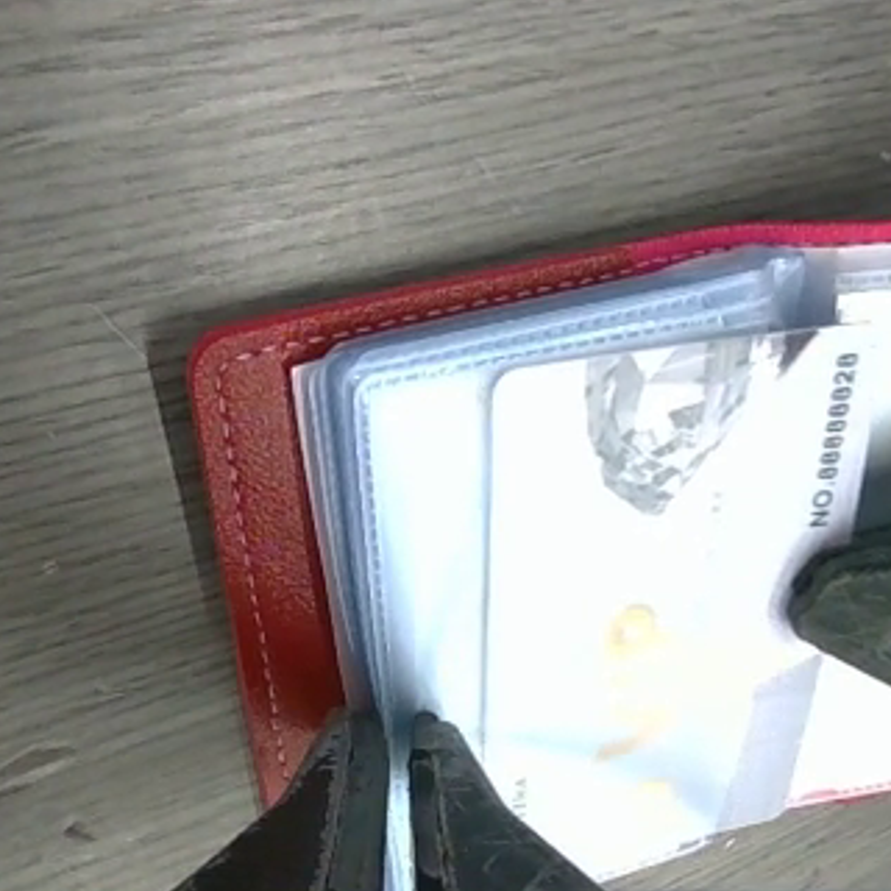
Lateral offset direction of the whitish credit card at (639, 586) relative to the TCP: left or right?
right
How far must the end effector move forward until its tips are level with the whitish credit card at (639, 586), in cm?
1.5 centimeters
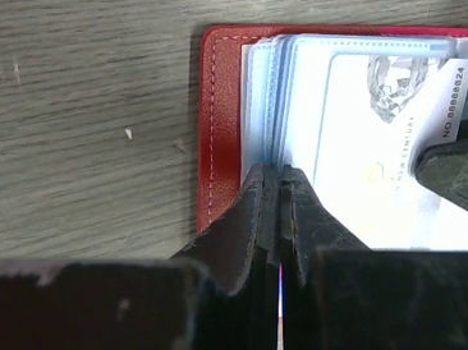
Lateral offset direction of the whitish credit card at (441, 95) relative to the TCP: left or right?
right
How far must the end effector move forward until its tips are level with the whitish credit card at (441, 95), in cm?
3.0 centimeters
